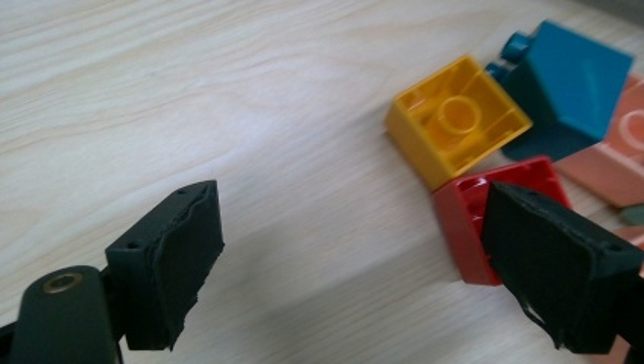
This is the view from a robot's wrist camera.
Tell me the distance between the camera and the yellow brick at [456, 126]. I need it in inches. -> ~4.4 in.
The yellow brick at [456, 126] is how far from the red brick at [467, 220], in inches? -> ~1.4 in.
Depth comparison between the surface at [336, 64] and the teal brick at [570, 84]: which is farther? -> The surface at [336, 64].
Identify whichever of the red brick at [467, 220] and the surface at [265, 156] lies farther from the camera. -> The surface at [265, 156].
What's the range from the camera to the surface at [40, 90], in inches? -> ~5.2 in.
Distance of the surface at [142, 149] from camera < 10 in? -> Yes.
